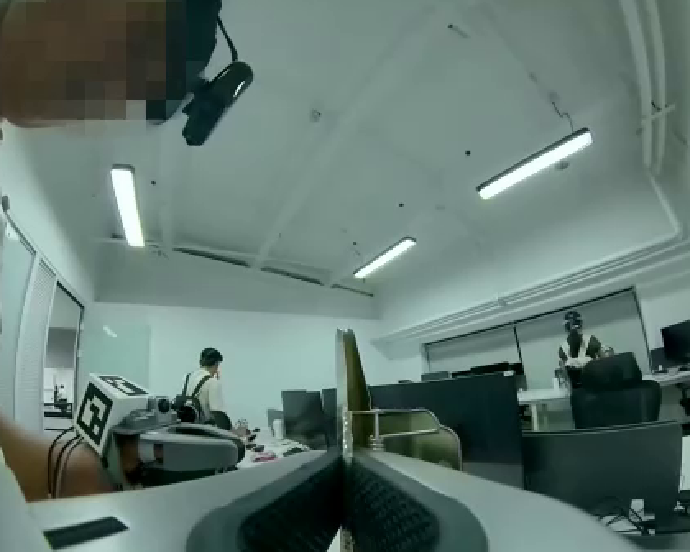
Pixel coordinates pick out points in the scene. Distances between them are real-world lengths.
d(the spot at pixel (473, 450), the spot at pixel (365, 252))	3.95 m
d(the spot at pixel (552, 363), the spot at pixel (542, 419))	0.78 m
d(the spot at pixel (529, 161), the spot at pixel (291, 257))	3.64 m
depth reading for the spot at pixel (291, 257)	4.38 m
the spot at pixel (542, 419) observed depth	2.38 m
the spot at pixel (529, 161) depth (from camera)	1.88 m
